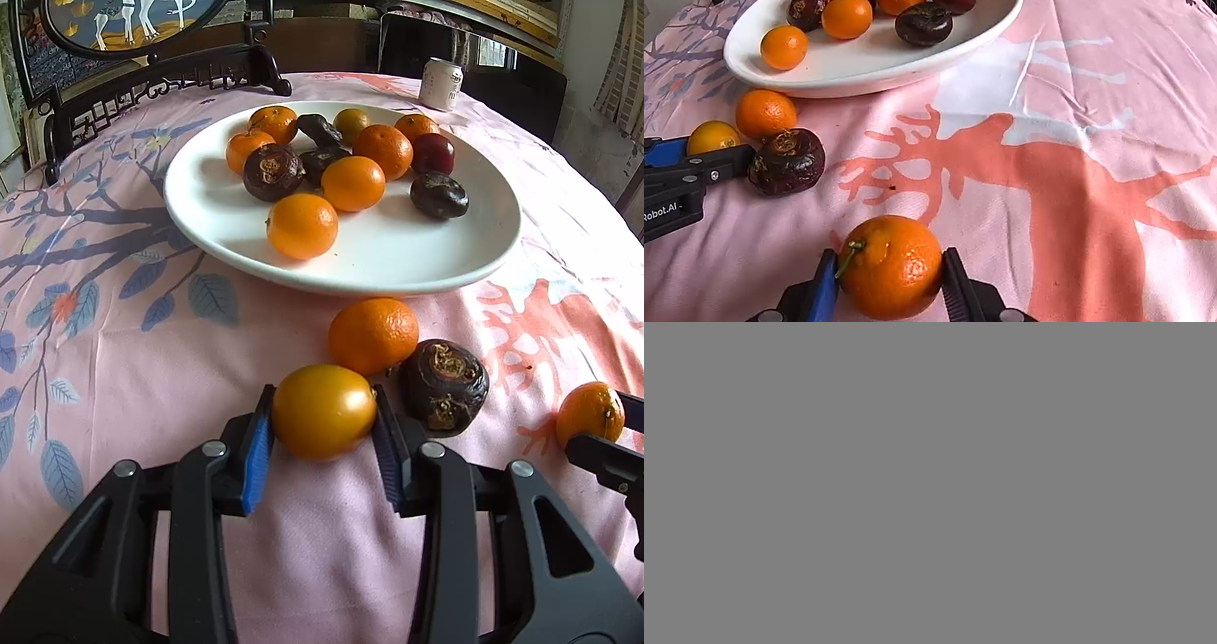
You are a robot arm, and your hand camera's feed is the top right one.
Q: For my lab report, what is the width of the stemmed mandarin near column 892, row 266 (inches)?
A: 1.4 in.
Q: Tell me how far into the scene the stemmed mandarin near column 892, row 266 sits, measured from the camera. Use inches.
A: 4.1 in.
